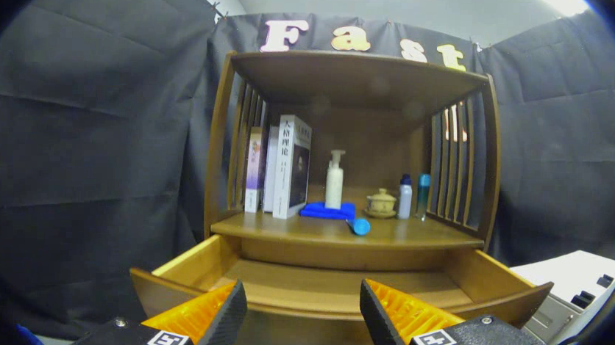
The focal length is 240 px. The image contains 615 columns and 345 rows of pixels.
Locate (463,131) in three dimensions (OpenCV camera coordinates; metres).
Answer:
(0.401, -0.127, 0.516)

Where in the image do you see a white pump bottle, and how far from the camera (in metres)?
(334, 179), 0.640 metres

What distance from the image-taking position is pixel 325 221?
1.790 ft

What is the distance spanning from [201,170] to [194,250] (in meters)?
0.739

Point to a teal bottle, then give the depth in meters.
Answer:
(423, 194), 0.629 meters

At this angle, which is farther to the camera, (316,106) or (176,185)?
(176,185)

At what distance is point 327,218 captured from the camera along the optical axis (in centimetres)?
57.7

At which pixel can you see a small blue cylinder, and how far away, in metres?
(360, 226), 0.441 metres

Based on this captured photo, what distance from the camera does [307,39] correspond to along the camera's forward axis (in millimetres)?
1142

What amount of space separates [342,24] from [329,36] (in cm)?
14.9

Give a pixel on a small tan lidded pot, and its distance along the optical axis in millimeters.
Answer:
(381, 202), 606 millimeters

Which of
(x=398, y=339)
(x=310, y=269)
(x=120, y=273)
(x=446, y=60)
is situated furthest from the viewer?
(x=446, y=60)

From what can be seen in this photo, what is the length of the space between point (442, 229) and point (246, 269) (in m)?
0.450

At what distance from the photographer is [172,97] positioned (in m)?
0.937

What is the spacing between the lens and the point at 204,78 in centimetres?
106.0

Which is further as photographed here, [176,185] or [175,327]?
[176,185]

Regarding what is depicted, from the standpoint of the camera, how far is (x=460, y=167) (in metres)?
0.504

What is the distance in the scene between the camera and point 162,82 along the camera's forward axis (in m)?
0.879

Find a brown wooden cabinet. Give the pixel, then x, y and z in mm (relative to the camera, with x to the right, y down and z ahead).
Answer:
(218,151), at (-163, -46, 423)

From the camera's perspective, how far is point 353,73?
46.9cm

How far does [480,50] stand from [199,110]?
182.6 centimetres

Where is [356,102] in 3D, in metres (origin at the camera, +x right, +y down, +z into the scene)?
(0.146, -0.241, 0.681)
